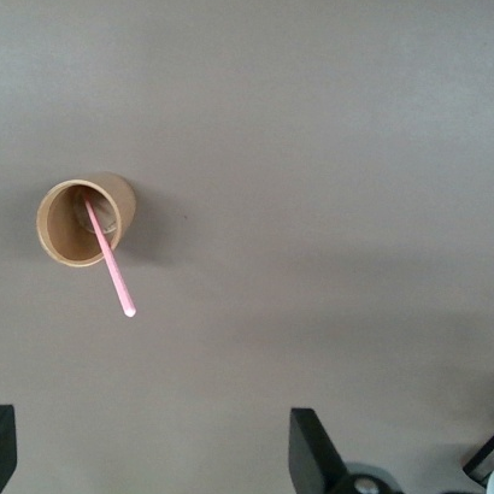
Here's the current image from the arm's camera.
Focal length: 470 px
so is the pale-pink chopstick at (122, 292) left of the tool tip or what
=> Yes.
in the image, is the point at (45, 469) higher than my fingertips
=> No.
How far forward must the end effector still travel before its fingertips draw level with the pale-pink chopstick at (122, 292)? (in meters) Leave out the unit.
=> 0.201
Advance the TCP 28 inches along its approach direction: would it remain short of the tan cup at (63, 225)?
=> No.
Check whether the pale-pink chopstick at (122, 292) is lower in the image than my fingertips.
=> No.
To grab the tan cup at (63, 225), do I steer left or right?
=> left
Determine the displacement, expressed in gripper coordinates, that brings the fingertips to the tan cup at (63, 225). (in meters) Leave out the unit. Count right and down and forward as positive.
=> -0.116, -0.046, 0.327
